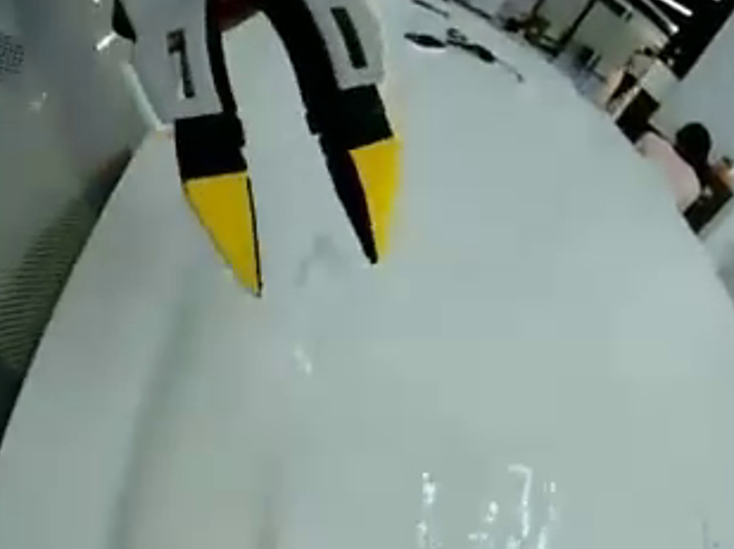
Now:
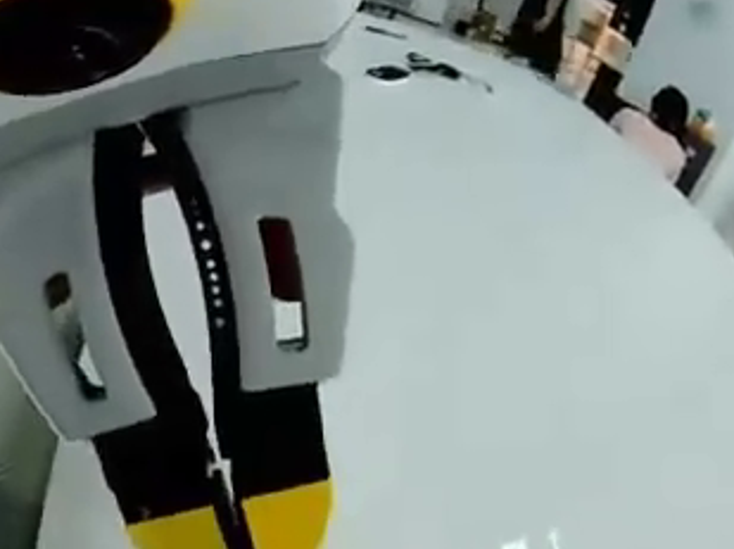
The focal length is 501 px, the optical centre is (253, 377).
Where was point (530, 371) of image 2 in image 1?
[499, 292]
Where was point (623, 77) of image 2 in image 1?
[659, 107]
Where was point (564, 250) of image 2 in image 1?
[553, 217]
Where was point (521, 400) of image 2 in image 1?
[487, 310]
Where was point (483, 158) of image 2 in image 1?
[496, 127]
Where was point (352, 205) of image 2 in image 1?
hidden
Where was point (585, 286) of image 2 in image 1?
[566, 249]
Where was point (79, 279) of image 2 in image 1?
[188, 39]
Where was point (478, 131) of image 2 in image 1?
[498, 107]
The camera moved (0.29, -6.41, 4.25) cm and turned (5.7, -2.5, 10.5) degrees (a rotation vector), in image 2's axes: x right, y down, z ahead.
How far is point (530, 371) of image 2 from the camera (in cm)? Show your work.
In image 1: (499, 292)
Lens distortion: too large to triangulate
Depth ≈ 31.7 cm
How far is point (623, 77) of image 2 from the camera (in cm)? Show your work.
In image 1: (659, 107)
Lens distortion: too large to triangulate
Depth ≈ 195.0 cm
